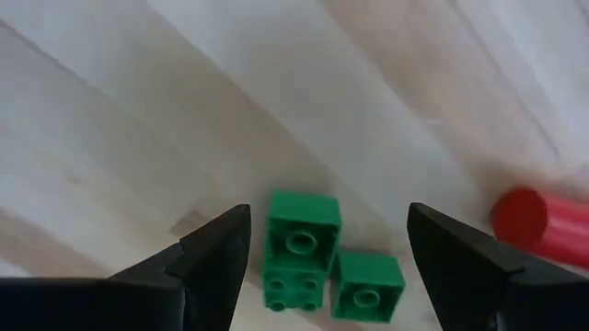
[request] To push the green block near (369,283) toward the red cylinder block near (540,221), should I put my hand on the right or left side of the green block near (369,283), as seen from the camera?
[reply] left
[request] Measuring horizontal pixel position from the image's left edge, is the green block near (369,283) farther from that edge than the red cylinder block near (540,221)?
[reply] no
